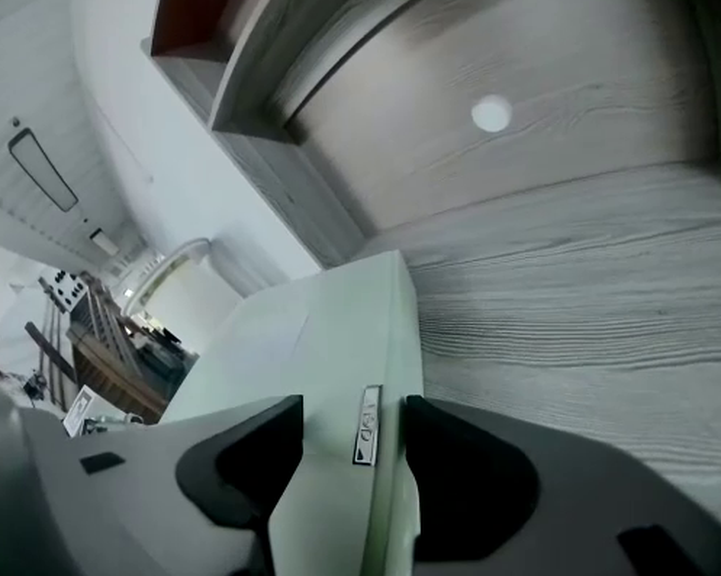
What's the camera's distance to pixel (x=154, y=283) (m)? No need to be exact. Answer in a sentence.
Measured from the camera, pixel (x=154, y=283) is 0.60 metres away.
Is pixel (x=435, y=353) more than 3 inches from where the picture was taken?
yes
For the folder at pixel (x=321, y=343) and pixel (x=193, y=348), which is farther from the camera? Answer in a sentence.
Of the folder at pixel (x=321, y=343) and pixel (x=193, y=348), the camera is farther from pixel (x=193, y=348).
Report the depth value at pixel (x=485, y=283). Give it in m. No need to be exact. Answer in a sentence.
The range from the camera to pixel (x=485, y=283) is 0.19 metres.
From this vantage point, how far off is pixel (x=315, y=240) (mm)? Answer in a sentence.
Pixel (x=315, y=240) is at a depth of 385 millimetres.
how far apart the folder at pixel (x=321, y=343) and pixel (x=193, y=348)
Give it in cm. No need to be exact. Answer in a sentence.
A straight line from the folder at pixel (x=321, y=343) to pixel (x=193, y=348) would be 93 centimetres long.
